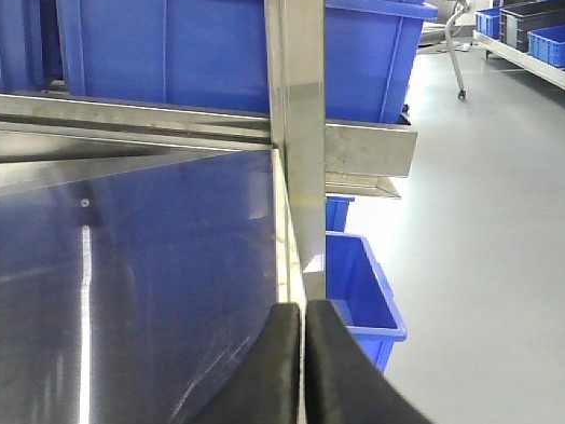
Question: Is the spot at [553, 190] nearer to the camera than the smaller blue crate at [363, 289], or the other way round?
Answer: The smaller blue crate at [363, 289] is closer to the camera.

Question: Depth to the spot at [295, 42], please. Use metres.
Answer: It's about 0.579 m away.

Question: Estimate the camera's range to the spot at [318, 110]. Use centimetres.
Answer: About 61.5 cm from the camera.

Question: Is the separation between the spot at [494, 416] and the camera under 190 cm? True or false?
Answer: true

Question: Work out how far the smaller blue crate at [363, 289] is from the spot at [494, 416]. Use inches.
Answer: Close to 16.9 in.

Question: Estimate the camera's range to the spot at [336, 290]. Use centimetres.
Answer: Roughly 124.6 cm from the viewpoint.

